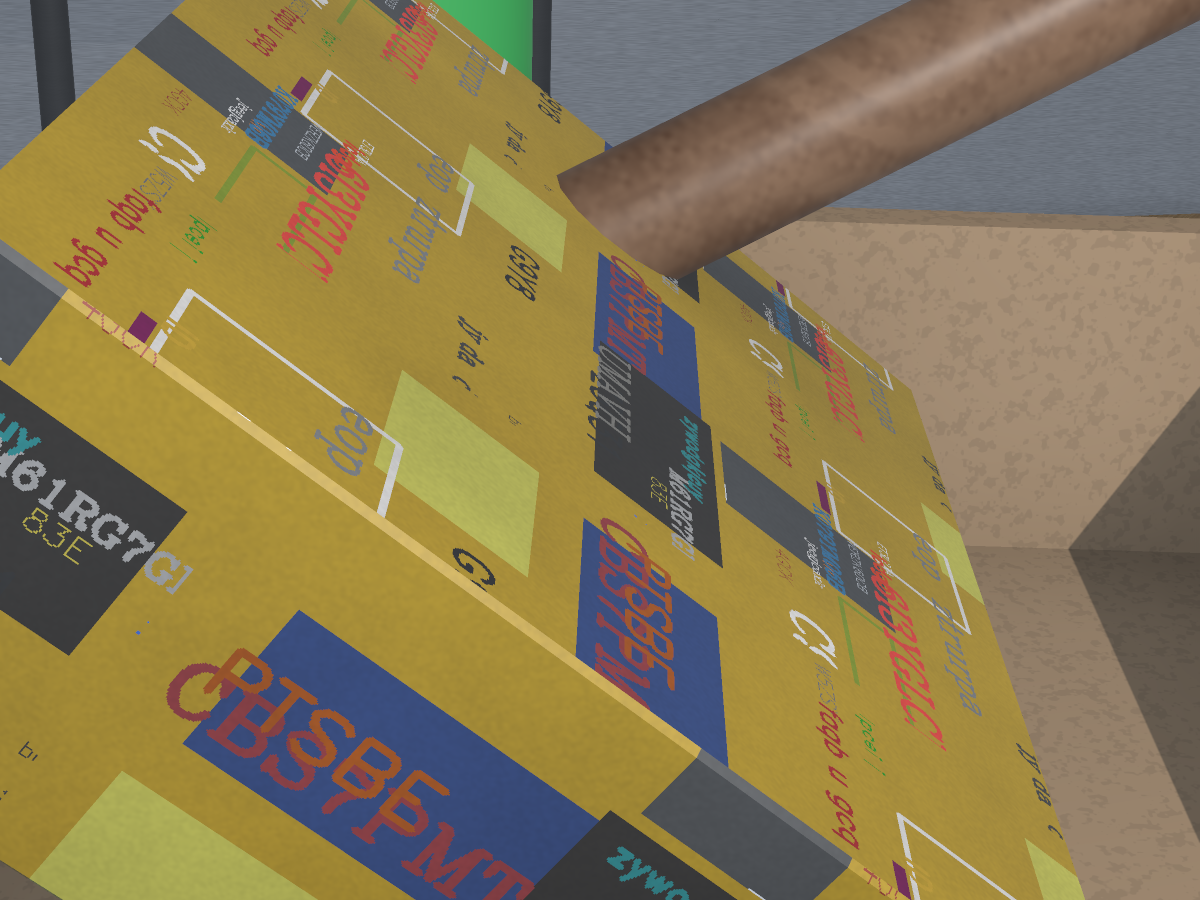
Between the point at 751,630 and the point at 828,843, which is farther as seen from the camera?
the point at 751,630

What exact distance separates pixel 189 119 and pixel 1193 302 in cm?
24.2

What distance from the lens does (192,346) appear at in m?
0.184

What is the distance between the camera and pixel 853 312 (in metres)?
0.403

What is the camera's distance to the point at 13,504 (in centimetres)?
18.3

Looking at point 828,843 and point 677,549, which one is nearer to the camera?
point 828,843

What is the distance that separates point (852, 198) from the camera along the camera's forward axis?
307.2 cm

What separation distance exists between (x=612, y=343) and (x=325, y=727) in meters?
0.096

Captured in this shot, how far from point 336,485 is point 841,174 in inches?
6.28

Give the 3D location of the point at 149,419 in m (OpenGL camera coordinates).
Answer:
(-0.041, 0.003, -0.180)

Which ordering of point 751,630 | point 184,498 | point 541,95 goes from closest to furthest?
point 184,498 → point 751,630 → point 541,95

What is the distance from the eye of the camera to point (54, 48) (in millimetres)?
1508

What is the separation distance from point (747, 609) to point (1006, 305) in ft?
0.619

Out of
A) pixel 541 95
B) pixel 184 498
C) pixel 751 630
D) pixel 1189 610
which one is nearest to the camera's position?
pixel 184 498

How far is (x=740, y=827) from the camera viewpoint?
197mm

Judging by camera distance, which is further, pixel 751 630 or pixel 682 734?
pixel 751 630

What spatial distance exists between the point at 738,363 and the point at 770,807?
0.127 metres

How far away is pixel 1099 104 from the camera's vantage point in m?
3.091

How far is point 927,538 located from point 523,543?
12.5 cm

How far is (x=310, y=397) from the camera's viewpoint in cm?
19.3

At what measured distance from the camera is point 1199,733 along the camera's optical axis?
0.356 m

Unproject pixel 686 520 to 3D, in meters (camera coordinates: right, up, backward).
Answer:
(0.011, -0.009, -0.241)

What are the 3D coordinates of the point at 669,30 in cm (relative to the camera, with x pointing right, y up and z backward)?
(10.3, 62.4, -290.4)
